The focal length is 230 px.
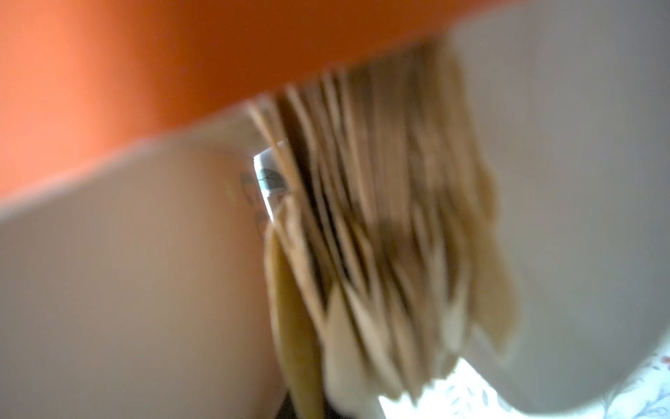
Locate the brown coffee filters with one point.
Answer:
[380,217]

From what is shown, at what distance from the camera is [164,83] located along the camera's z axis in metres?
0.04

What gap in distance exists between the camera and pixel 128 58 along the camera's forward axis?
0.04m

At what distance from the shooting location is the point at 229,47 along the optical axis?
0.123 feet

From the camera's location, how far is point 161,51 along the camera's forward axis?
36 millimetres

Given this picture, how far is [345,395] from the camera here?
61 mm

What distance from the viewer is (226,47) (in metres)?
0.04

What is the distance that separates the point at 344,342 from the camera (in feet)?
0.16

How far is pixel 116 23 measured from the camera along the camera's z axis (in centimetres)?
3.5
